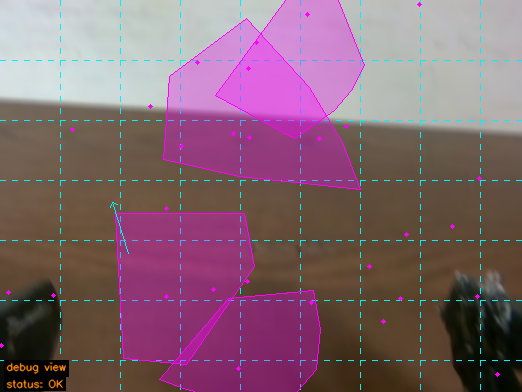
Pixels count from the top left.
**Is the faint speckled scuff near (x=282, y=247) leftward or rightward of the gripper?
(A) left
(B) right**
B

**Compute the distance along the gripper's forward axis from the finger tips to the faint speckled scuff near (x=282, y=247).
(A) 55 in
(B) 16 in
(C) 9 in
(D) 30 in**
C

